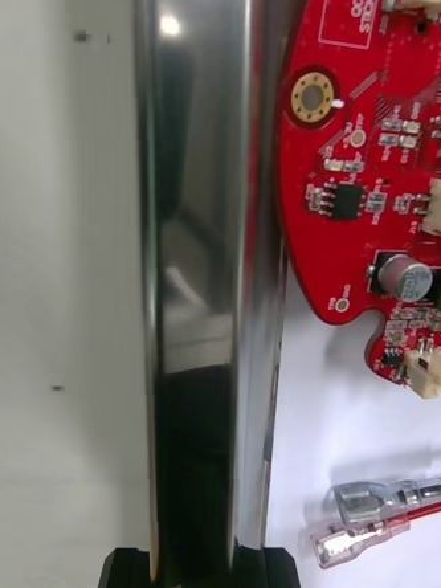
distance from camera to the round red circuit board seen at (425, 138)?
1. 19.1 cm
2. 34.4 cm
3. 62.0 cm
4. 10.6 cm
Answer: 4.
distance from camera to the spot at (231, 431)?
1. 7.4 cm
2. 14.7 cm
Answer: 1.
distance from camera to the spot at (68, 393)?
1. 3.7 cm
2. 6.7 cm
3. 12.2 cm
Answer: 3.
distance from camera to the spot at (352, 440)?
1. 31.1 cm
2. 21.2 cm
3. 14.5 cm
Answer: 3.
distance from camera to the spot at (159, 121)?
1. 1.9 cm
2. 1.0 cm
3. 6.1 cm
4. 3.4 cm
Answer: 3.
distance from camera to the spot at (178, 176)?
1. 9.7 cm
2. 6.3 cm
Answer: 2.
